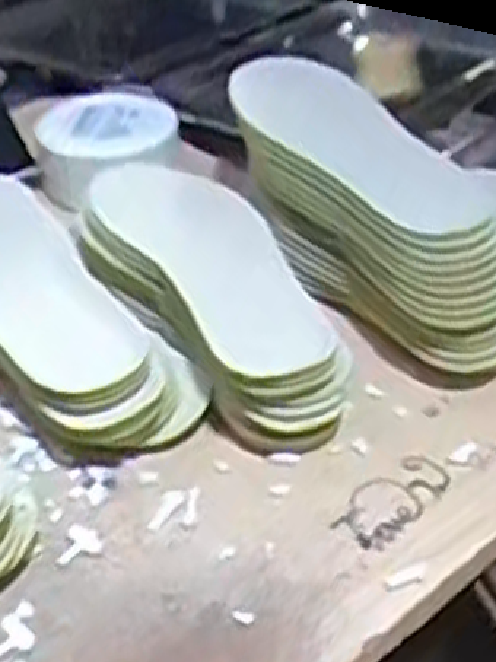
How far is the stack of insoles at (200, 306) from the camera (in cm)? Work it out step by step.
Edge pixels: (103, 170), (334, 434)
Real size ≈ 21.7 cm
Apparent size = √((334 - 103)² + (434 - 170)²) = 351 px
Focal length ≈ 1100 px
Depth = focal length × real size / apparent size = 1100 × 21.7 / 351 = 68.0 cm
